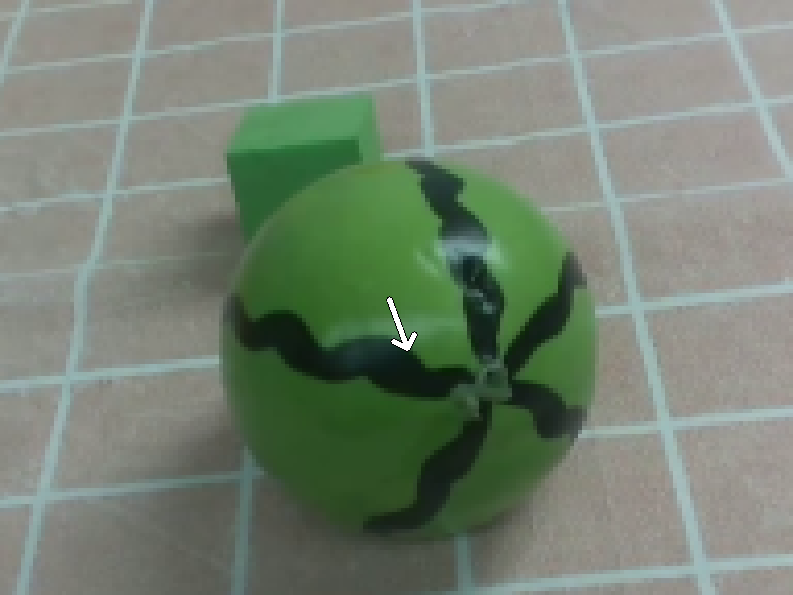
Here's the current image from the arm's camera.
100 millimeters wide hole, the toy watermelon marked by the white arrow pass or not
yep
